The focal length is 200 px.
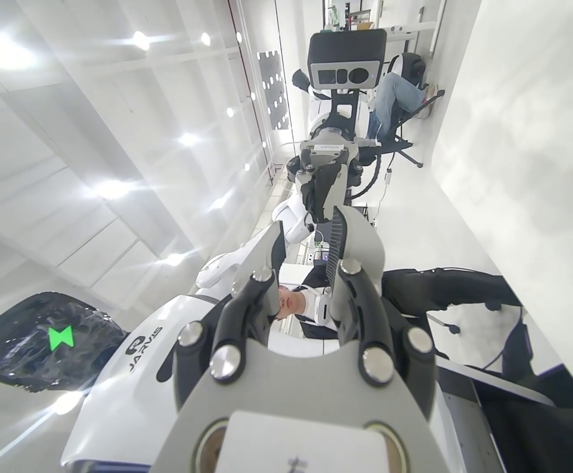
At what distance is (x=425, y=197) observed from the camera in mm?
2105

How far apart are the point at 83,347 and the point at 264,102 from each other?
6.604m

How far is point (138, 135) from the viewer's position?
10.576 ft

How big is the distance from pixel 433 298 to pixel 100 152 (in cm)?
433.7

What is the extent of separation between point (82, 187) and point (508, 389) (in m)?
4.429

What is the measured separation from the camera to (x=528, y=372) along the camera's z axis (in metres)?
0.553

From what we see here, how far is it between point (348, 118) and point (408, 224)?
8.606 feet

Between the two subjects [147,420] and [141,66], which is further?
[141,66]

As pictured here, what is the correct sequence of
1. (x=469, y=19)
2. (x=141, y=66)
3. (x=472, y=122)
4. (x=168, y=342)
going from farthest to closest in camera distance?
(x=141, y=66) → (x=469, y=19) → (x=168, y=342) → (x=472, y=122)

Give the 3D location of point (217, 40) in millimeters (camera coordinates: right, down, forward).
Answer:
(-1947, -4057, 4496)

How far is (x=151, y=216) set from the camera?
11.912 feet

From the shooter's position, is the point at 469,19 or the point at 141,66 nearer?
the point at 469,19

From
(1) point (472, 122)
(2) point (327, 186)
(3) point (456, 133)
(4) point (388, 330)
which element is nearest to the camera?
(4) point (388, 330)

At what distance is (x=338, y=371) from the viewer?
0.057 m

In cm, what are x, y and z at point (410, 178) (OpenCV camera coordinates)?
(138.4, -55.1, 258.5)

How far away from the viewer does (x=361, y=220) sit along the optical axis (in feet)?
0.341

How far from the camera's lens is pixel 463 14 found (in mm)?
1536

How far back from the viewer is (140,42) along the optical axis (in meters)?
3.192

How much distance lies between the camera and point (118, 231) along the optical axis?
3.247 meters

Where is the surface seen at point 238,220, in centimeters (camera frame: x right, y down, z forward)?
(-173.8, -2.0, 530.4)

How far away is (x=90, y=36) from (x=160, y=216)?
2.632 metres

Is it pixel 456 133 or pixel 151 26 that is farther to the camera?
pixel 151 26

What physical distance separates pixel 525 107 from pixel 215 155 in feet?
16.929
